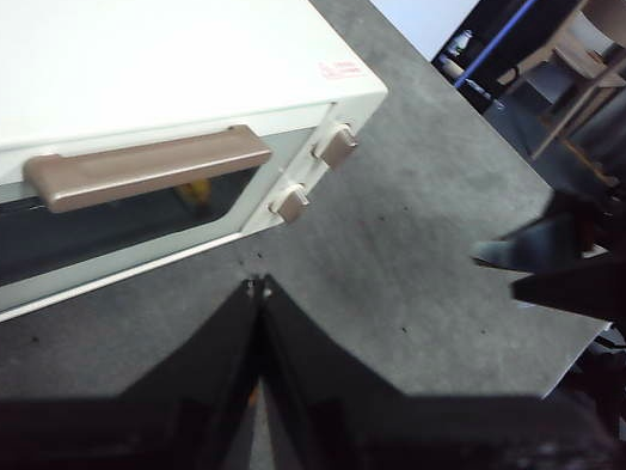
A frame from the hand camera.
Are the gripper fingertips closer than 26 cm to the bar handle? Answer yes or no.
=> yes
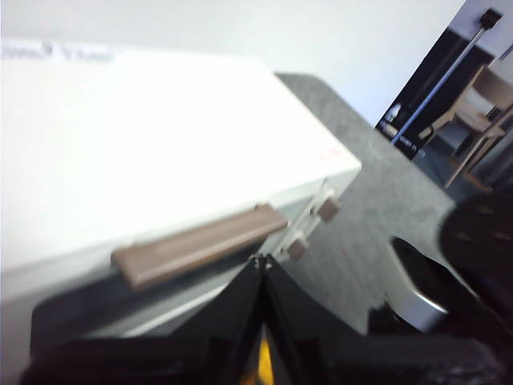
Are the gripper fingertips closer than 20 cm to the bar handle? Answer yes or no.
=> yes
